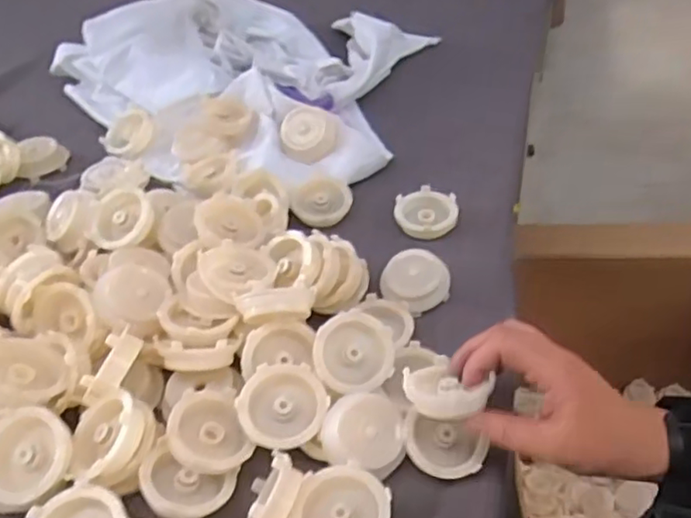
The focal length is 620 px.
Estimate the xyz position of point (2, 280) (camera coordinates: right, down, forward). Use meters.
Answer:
(-0.242, 0.016, 0.478)

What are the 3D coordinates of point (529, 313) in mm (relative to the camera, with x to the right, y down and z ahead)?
(317, 94, 1029)

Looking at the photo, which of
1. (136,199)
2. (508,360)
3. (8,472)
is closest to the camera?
(508,360)

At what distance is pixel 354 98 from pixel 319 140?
0.128m

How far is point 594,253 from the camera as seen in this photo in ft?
3.038

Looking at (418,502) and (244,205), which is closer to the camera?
(418,502)

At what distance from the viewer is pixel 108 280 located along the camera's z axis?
0.472 m

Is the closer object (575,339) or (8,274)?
(8,274)

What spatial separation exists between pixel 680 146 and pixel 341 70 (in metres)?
1.443

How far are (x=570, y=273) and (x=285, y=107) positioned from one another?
0.559 meters

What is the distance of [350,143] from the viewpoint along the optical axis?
0.606m

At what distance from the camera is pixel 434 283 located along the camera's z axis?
472mm

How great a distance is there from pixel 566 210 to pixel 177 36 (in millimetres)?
1259

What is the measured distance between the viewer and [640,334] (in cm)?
103.7

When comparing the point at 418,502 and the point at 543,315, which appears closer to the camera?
the point at 418,502

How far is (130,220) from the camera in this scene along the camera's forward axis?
52.7cm

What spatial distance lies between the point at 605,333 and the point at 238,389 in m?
0.827

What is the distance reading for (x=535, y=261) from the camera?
3.112 ft

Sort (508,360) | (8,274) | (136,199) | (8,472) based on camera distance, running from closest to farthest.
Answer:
(508,360) < (8,472) < (8,274) < (136,199)

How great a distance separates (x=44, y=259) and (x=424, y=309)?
28.6 cm

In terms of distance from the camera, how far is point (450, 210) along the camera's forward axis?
541 mm

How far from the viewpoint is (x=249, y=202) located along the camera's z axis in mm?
542

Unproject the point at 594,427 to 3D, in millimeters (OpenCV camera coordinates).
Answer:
(135, 91, 320)
